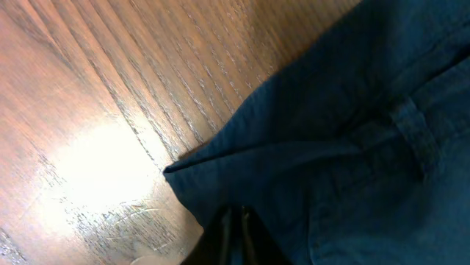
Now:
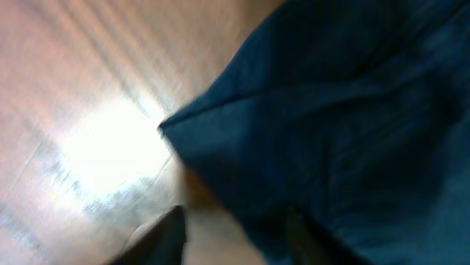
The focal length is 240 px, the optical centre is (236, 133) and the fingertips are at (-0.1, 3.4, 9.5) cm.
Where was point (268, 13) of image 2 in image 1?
[266, 78]
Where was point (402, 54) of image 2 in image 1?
[376, 119]
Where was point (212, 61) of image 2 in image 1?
[214, 116]
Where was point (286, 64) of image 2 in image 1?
[277, 123]
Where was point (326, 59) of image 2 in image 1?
[312, 120]
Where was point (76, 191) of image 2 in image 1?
[77, 225]
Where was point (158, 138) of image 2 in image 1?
[160, 179]
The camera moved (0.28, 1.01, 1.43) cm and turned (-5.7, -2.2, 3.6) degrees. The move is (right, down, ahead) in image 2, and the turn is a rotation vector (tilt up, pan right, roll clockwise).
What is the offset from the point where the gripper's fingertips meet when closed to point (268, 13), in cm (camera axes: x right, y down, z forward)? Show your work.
Match in image 1: (266, 78)
Lens distortion: small
Corrected for the turn = (266, 78) rotated by (5.7, 2.2, -3.6) degrees = (272, 50)
Shift in y = 50 - 13 = 37 px
Pixels from centre = 50 - 133 = -83 px
Depth = (focal length · move down - pixels from centre · move ahead) / shift = (240 · 1.01 - (-83) · 1.43) / 37 = (242.4 - (-118.69)) / 37 = 361.09 / 37 = 9.8 cm
Right of the camera = (x - centre x) · depth / focal length = (268 - 236) · 9.8 / 240 = 1.3 cm
Down from the camera = (y - centre y) · depth / focal length = (13 - 133) · 9.8 / 240 = -4.9 cm
From the fingertips = (right, down, depth) - fingertips = (1.3, -4.9, 9.8) - (-0.1, 3.4, 9.5) = (1.4, -8.3, 0.3) cm
Between the fingers? no
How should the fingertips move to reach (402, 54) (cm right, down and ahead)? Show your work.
Match in image 1: (376, 119)
Lens distortion: small
Corrected for the turn = (376, 119) rotated by (5.7, 2.2, -3.6) degrees = (389, 85)
Shift in y = 85 - 54 = 31 px
Pixels from centre = 85 - 133 = -48 px
Depth = (focal length · move down - pixels from centre · move ahead) / shift = (240 · 1.01 - (-48) · 1.43) / 31 = (242.4 - (-68.64)) / 31 = 311.04 / 31 = 10.0 cm
Right of the camera = (x - centre x) · depth / focal length = (402 - 236) · 10.0 / 240 = 6.9 cm
Down from the camera = (y - centre y) · depth / focal length = (54 - 133) · 10.0 / 240 = -3.3 cm
From the fingertips = (right, down, depth) - fingertips = (6.9, -3.3, 10.0) - (-0.1, 3.4, 9.5) = (7.0, -6.7, 0.5) cm
Between the fingers? no
